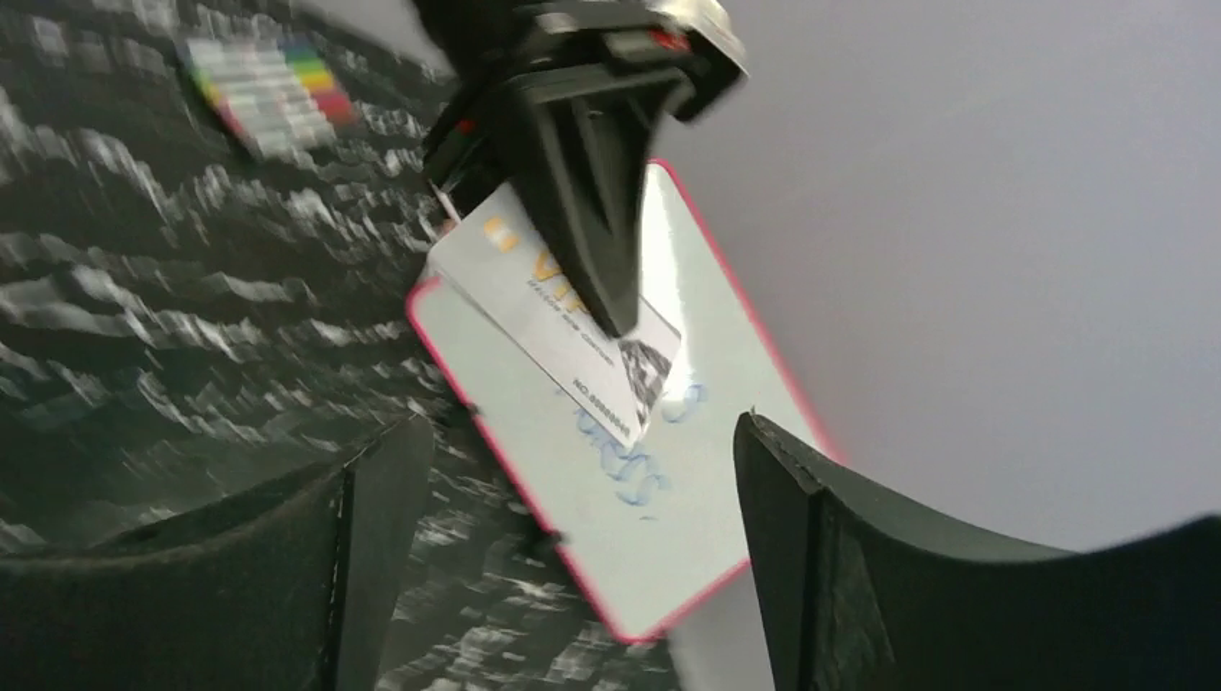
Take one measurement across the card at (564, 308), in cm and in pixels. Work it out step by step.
Physical size ≈ 8.3 cm
Edges: (467, 217), (658, 396)
Size in pixels = √((658 − 467)² + (396 − 217)²) = 262 px
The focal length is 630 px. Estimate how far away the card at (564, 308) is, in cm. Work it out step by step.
Distance from the camera = focal length × physical size / size in pixels = 630 × 8.3 / 262 = 20.0 cm
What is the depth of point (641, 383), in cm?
20.6
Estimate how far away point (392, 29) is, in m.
0.762
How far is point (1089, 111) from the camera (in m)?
0.559
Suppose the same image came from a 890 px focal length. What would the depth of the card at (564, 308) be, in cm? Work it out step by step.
Distance from the camera = focal length × physical size / size in pixels = 890 × 8.3 / 262 = 28.2 cm
